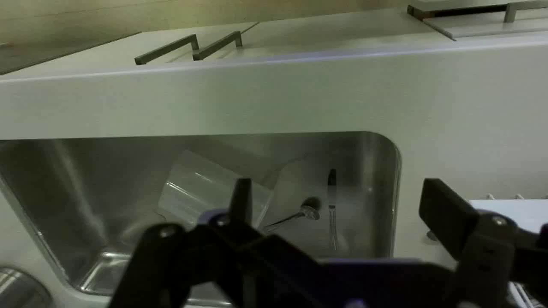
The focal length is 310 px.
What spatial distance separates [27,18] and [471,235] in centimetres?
108.9

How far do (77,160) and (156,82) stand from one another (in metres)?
0.437

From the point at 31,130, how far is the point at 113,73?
7.06 inches

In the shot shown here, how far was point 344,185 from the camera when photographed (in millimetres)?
615

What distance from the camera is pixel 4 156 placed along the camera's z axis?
23.84 inches

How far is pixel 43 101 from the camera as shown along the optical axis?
1.405ft

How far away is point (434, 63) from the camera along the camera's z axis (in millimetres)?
347

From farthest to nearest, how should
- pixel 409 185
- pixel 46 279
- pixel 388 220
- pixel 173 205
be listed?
pixel 46 279 → pixel 173 205 → pixel 388 220 → pixel 409 185

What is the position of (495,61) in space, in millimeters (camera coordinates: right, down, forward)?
(234, -101, 338)

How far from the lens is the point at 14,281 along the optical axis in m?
0.715

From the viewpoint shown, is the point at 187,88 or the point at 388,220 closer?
the point at 187,88

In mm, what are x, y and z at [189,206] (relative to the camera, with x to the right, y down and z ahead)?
(-179, 106, 648)

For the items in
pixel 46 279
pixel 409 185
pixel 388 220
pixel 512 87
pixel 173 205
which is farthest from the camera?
pixel 46 279

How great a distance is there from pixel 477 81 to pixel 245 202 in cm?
34.0

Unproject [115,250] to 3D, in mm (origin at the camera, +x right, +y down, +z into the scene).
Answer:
(-421, 250, 821)

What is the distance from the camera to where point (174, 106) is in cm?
40.5

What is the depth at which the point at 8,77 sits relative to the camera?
1.421 feet

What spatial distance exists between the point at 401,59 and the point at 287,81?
0.423 feet

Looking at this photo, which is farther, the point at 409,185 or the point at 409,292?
the point at 409,185

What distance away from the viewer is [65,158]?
69.9cm

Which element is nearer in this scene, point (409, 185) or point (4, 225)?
point (409, 185)

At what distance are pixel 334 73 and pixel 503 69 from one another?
0.590ft

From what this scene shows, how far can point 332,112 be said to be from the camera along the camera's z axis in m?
0.390
